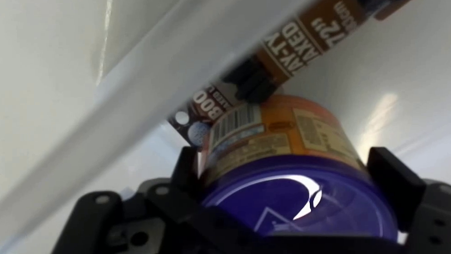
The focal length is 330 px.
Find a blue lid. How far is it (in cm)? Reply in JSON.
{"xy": [295, 171], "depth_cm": 12.0}
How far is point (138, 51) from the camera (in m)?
0.193
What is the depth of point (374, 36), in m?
0.175
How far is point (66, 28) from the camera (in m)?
0.192
